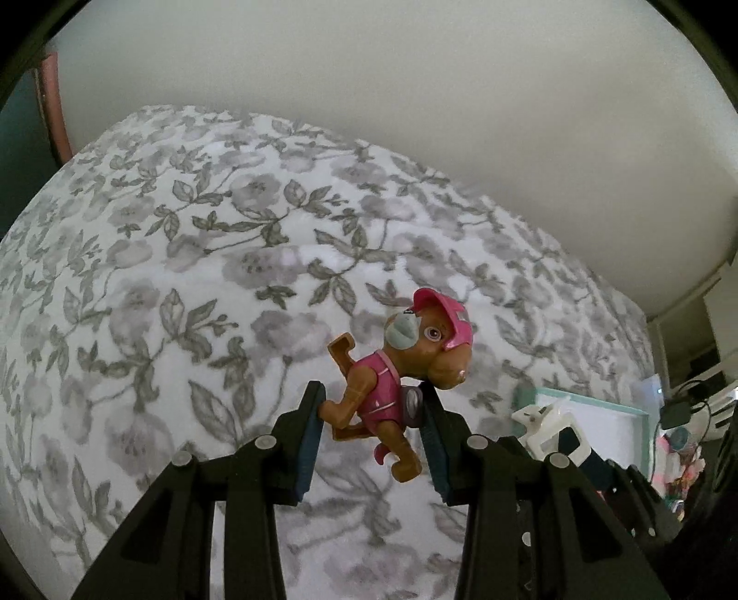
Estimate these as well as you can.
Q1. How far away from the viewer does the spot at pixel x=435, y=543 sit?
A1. approx. 6.7 inches

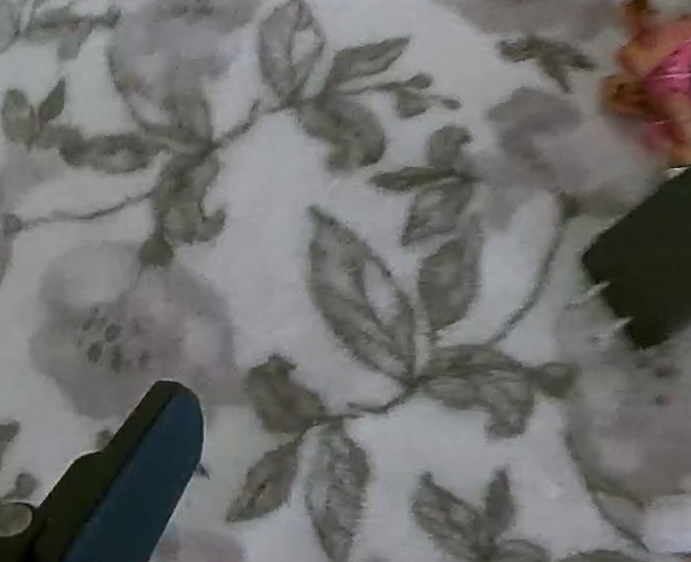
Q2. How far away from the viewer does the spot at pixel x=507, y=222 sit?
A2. approx. 7.7 inches

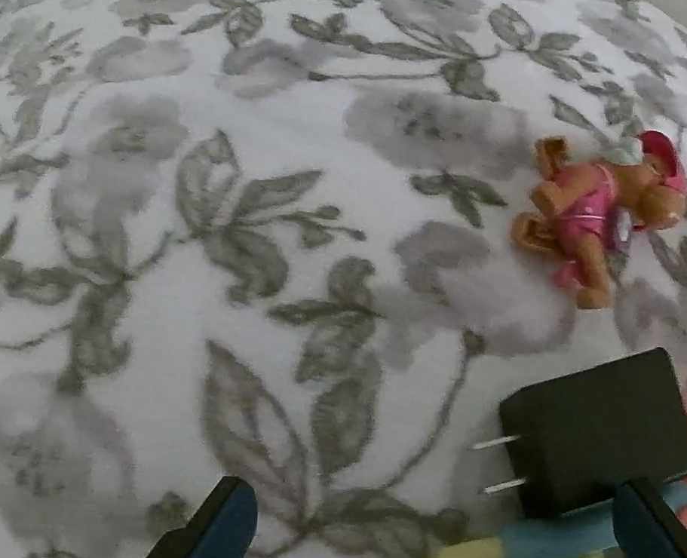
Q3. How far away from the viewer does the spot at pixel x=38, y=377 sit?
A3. approx. 5.4 inches

